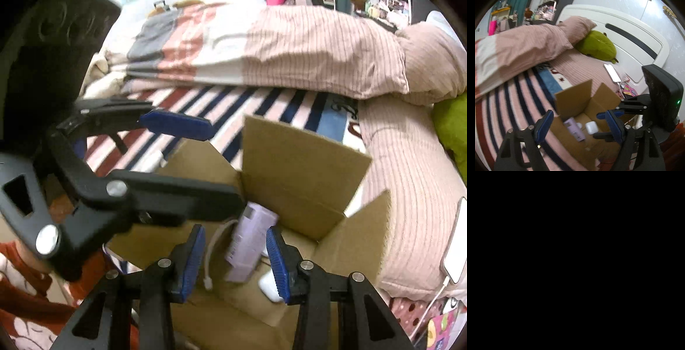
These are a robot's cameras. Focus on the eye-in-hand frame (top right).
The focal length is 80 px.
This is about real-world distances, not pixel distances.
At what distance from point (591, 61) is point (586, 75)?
17.4 centimetres

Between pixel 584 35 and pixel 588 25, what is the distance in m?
0.089

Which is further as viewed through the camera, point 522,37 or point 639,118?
point 639,118

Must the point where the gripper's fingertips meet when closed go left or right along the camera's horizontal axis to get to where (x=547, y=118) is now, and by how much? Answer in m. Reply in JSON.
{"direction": "left", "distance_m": 0.041}

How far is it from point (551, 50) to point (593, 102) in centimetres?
35.3

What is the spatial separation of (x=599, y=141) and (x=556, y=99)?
9.40 inches

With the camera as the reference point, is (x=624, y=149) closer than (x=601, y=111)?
Yes

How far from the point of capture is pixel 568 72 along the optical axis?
440 millimetres

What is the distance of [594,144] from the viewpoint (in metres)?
0.255

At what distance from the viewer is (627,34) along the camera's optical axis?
0.461 m

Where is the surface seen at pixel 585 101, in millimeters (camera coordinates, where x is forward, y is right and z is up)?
(266, 19, -40)

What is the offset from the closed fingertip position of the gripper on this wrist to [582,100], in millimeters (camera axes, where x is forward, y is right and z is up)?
(120, 9, -2)

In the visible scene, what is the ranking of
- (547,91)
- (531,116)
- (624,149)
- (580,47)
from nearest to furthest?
1. (624,149)
2. (531,116)
3. (547,91)
4. (580,47)

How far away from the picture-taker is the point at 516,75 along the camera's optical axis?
360 millimetres

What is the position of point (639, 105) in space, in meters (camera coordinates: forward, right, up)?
(0.136, 0.129, -0.036)

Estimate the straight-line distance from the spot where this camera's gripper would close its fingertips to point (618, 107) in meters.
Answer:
0.093

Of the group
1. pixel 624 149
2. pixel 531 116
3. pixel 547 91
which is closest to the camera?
pixel 624 149

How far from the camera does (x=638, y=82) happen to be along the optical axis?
20.83 inches

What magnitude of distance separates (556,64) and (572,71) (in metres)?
0.122

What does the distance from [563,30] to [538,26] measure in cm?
16.6

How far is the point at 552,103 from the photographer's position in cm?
33.4

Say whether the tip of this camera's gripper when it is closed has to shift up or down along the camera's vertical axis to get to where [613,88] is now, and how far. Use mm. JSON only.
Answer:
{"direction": "up", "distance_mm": 41}

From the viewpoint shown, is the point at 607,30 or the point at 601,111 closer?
the point at 601,111

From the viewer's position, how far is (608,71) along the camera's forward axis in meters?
0.452

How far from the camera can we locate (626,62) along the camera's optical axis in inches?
21.64

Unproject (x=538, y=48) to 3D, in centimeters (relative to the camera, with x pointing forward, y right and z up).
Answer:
(33.6, -21.1, 20.7)

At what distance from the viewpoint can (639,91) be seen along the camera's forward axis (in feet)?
1.756
